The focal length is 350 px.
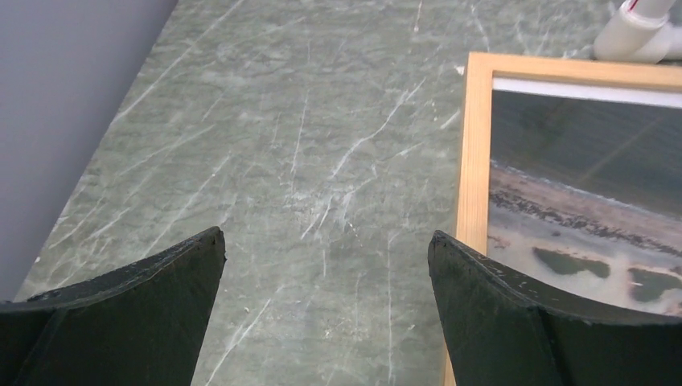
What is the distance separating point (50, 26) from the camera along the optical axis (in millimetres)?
296

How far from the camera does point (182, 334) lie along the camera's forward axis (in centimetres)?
10.9

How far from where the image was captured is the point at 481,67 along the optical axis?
294 mm

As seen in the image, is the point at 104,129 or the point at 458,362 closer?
the point at 458,362

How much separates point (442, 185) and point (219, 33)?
0.287m

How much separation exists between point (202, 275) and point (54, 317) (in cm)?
6.4

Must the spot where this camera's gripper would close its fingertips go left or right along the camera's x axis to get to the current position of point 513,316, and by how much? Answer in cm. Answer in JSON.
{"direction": "right", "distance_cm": 4.5}

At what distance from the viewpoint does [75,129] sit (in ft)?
1.071

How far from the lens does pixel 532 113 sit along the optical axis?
0.280 metres

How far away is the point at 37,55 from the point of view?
0.288 metres

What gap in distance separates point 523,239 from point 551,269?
0.025m

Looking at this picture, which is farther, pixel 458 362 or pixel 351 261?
pixel 351 261

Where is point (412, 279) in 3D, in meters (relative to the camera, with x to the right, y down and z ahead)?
(0.051, 0.059, 0.244)

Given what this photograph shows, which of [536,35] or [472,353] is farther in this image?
[536,35]

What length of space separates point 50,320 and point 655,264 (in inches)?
12.06

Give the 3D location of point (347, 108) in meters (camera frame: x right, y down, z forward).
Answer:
(0.007, -0.078, 0.313)

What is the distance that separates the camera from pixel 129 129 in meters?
0.327

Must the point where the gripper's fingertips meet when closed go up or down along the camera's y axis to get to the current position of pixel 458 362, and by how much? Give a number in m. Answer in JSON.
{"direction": "down", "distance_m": 0.037}

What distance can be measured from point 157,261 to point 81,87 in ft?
1.061

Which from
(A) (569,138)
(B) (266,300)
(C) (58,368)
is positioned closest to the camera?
(C) (58,368)

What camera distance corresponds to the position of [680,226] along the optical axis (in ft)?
0.767

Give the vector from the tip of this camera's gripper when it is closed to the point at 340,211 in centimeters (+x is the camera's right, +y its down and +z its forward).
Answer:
(0.6, -0.4, 12.1)

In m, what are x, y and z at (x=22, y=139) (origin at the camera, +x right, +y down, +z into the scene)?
(-0.263, -0.046, 0.284)

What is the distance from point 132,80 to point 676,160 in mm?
507

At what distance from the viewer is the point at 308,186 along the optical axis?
0.283 meters

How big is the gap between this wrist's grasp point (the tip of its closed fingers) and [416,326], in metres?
0.121

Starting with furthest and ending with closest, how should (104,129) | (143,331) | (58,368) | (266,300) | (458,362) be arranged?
(104,129)
(266,300)
(458,362)
(143,331)
(58,368)
